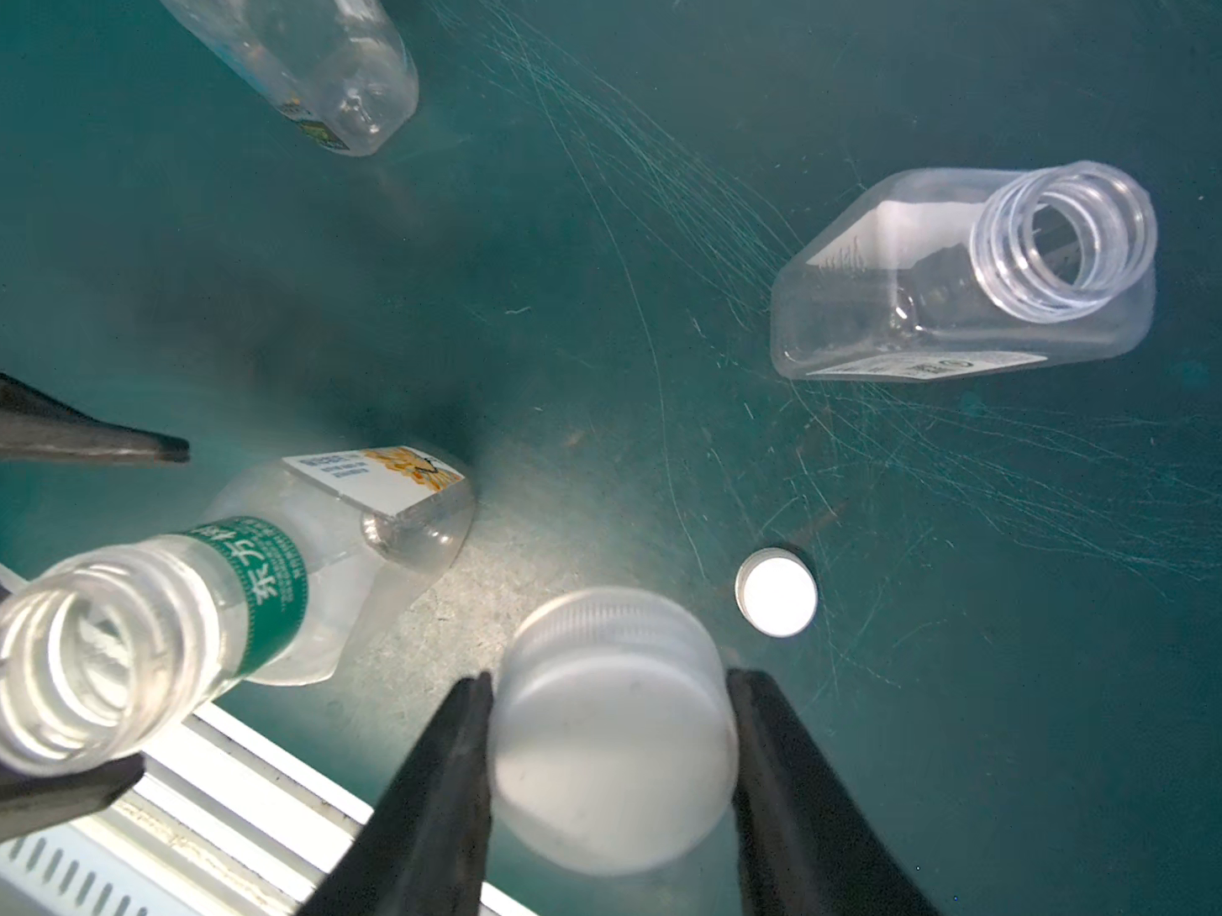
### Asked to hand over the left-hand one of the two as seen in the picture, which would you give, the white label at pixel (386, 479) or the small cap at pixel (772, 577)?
the white label

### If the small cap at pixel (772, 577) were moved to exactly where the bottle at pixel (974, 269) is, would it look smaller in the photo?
no

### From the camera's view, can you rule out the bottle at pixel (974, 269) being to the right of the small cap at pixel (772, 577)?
no

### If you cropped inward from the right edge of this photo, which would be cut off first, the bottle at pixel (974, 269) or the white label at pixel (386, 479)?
the bottle

